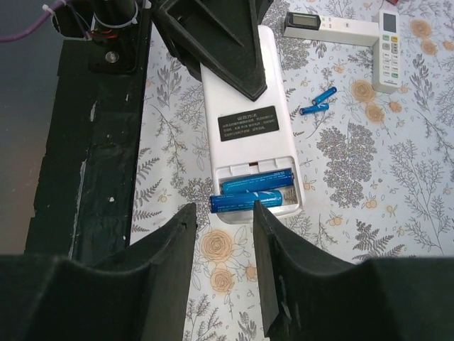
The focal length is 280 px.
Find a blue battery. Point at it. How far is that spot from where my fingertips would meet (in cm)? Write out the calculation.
Where the fingertips would meet: pixel (224, 209), depth ≈ 14.9 cm
Blue battery: pixel (272, 180), depth ≈ 16.5 cm
Ahead = object depth − fingertip depth = 16.5 − 14.9 = 1.6 cm
Right of the fingertips ≈ 2.8 cm
Down from the fingertips ≈ -1.5 cm
Total distance = √(ahead² + right² + down²) = √(1.6² + 2.8² + (-1.5)²) = 3.6 cm
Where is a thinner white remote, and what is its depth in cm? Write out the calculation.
Position in the image: (386, 74)
Edge pixels: (373, 51), (400, 51)
Span in pixels = 400 − 373 = 27 px
Actual span ≈ 4.0 cm
Depth = focal length × actual span / span in pixels = 280 × 4.0 / 27 = 41.5 cm
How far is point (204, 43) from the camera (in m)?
0.181
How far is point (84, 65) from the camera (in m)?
0.409
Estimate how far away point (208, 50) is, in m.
0.180
